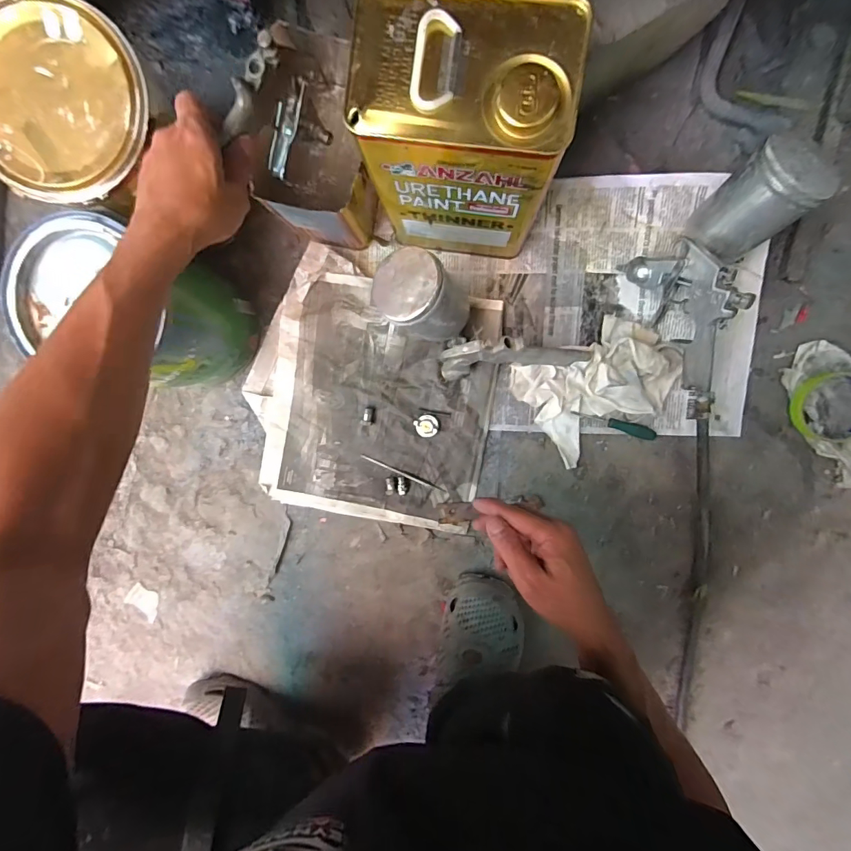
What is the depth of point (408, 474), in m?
0.596
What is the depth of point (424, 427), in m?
0.569
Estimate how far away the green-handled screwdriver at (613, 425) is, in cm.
56.0
